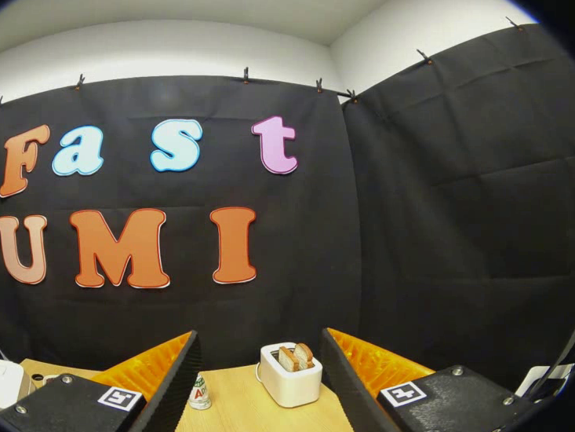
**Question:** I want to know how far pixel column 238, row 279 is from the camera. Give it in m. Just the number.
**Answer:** 0.827

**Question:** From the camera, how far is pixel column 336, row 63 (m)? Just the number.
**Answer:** 1.618

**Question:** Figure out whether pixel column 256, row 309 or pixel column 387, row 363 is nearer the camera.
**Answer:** pixel column 387, row 363

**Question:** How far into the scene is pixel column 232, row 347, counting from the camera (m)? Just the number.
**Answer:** 0.790

